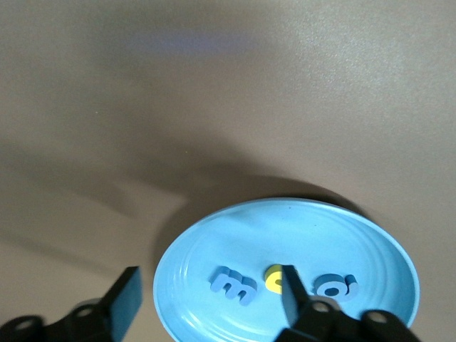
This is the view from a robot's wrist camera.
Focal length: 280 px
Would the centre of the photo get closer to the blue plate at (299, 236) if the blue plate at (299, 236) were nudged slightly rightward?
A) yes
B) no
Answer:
B
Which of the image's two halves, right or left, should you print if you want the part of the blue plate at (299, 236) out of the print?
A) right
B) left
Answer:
B
